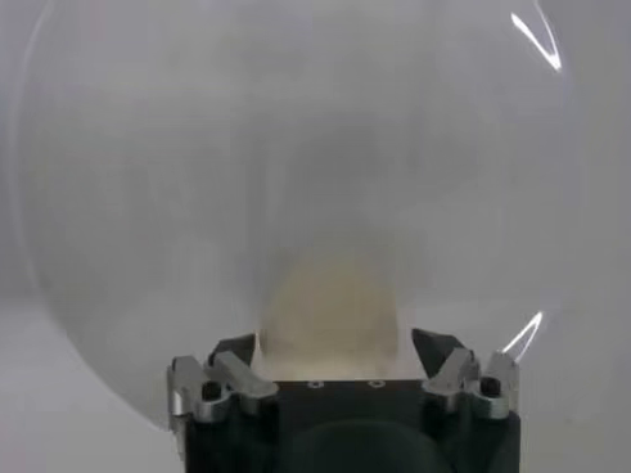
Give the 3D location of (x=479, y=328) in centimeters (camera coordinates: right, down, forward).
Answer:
(10.7, 6.0, 27.3)

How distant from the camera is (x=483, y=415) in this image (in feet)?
0.486

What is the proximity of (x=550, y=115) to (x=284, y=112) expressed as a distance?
16.5 cm

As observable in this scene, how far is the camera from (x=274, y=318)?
236 millimetres

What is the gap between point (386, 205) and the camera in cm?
25.1

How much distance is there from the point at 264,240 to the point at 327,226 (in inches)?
1.45

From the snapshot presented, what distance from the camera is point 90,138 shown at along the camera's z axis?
20.3 cm

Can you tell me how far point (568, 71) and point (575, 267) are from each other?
0.131 m

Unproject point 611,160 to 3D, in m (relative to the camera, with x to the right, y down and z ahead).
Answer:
(0.209, -0.054, 0.297)

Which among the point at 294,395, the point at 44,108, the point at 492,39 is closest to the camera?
the point at 294,395

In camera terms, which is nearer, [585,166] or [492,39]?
[492,39]

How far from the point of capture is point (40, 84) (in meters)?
0.189

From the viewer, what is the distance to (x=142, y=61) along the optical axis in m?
0.208

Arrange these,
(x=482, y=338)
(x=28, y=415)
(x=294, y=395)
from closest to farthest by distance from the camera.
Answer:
1. (x=294, y=395)
2. (x=28, y=415)
3. (x=482, y=338)

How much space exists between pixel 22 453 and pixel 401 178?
9.99 inches

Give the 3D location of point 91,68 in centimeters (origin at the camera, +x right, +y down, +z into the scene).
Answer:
(-10.5, -7.8, 19.8)

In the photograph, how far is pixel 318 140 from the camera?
0.239 meters

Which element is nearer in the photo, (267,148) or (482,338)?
(267,148)

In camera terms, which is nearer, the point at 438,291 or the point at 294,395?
the point at 294,395

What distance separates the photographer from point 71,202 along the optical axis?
0.202m

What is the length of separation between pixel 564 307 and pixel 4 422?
1.133ft

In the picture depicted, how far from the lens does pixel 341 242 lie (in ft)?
0.804

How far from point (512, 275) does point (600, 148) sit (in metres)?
0.114
